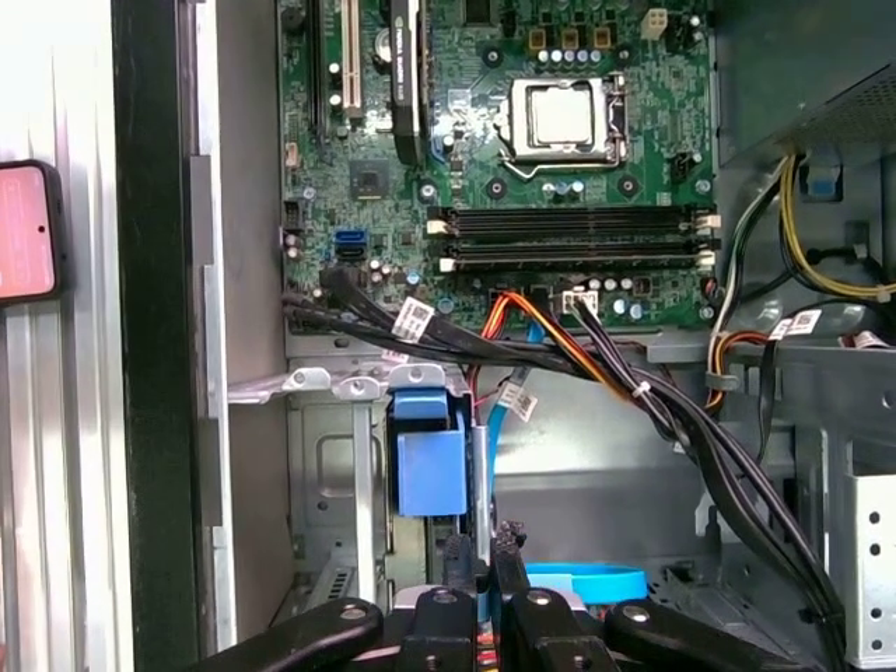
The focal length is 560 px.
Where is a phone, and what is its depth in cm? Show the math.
Pixel: (25, 231)
Opposite edges: (32, 160), (32, 298)
Apparent size = 298 − 160 = 138 px
Real size ≈ 7.9 cm
Depth = focal length × real size / apparent size = 560 × 7.9 / 138 = 32.1 cm
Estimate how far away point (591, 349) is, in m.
0.268
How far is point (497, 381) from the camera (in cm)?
28.7
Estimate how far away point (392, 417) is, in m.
0.174
